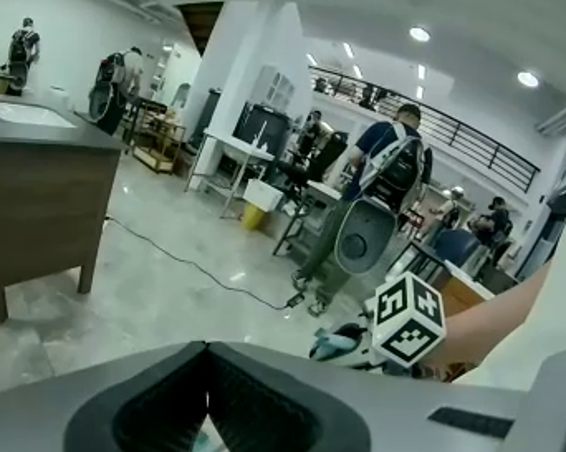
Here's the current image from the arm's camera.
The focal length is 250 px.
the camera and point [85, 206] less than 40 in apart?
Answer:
Yes
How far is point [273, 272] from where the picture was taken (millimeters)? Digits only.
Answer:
2123
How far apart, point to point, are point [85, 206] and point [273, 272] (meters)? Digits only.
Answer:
1.624
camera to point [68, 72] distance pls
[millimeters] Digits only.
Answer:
2879
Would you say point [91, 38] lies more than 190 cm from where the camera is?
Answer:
Yes
